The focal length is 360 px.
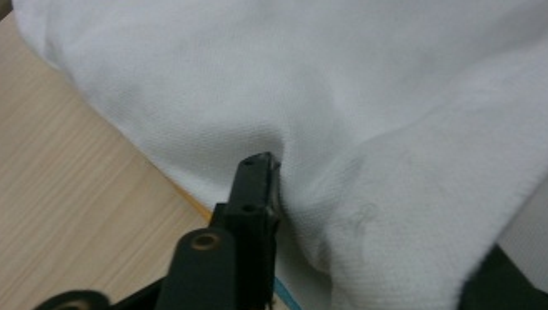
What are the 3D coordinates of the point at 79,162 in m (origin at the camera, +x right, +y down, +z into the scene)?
(-0.116, 0.004, 0.218)

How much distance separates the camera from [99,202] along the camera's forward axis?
7.68 inches

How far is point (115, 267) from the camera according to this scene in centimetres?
17.0

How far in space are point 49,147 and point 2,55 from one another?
16.5 cm

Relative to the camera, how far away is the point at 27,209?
21.7 cm

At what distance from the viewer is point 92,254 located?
7.06 inches

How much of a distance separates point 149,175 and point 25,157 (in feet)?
0.36

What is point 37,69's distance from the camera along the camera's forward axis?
0.972ft

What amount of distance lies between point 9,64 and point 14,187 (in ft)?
0.49

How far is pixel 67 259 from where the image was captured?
0.606 feet

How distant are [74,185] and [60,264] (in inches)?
1.80

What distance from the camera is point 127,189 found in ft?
0.63

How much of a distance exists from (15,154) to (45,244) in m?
0.09

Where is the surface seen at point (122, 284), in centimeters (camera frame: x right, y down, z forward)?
(-6.8, 5.8, 16.4)

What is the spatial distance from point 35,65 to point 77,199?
0.534 feet

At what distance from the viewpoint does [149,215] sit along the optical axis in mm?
178

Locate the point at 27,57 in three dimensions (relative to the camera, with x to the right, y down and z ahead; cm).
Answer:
(-21.1, -8.4, 31.4)

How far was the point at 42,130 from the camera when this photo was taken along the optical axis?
0.25m
